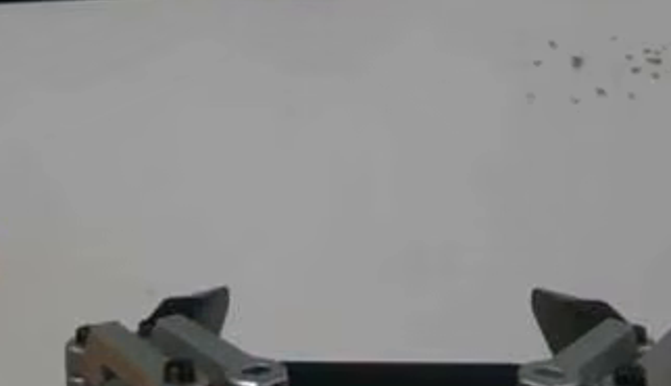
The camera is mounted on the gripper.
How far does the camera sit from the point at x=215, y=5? 64.6 centimetres
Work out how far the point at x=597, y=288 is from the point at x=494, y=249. 5.6 centimetres
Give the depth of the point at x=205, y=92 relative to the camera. 52.6 centimetres
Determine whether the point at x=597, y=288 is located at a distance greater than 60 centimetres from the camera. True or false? False
